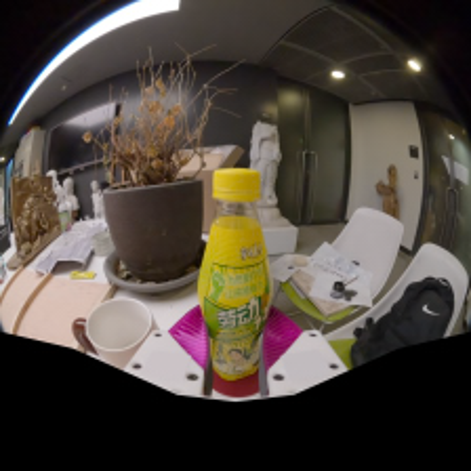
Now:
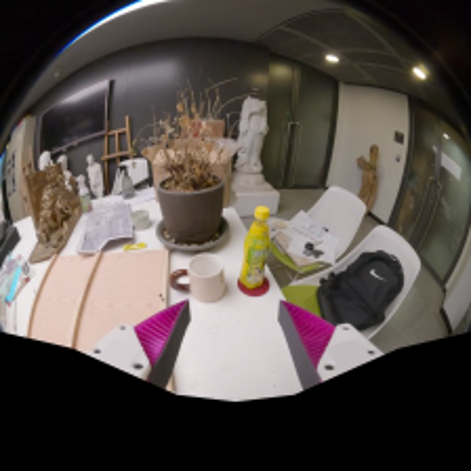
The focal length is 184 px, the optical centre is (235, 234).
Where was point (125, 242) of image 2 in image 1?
[75, 268]
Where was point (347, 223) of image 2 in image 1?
[383, 251]
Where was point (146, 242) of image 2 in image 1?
[95, 272]
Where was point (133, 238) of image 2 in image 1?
[85, 264]
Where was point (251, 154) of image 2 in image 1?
[264, 185]
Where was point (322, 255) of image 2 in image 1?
[355, 296]
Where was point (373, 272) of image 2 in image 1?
[425, 308]
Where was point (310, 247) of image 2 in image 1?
[339, 286]
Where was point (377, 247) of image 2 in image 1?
[424, 273]
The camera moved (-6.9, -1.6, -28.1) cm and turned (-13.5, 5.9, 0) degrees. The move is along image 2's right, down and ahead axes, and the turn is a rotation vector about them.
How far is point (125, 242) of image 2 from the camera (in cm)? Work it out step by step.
In image 1: (75, 268)
Lens distortion: too large to triangulate
Estimated depth ≈ 61.5 cm
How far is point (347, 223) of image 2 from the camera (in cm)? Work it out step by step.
In image 1: (383, 251)
Lens distortion: too large to triangulate
Estimated depth ≈ 105.6 cm
